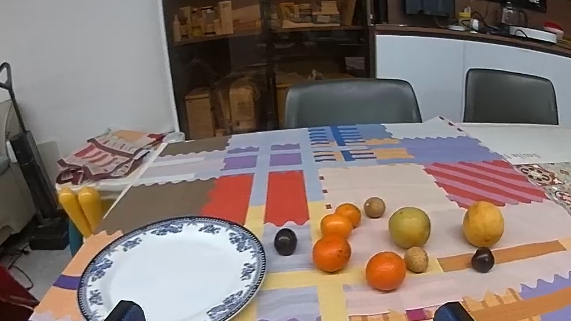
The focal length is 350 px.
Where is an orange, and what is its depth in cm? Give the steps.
Position in the image: (385, 269)
Endpoints: (385, 251), (385, 290)
Span in the image = 290 - 251 = 39 px
Actual span: about 3.9 cm
Distance = focal length * actual span / span in the image = 350 * 3.9 / 39 = 35.0 cm
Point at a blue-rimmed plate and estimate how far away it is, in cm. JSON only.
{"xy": [190, 271], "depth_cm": 38.1}
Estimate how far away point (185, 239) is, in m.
0.44
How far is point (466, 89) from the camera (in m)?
1.00
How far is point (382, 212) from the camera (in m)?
0.46
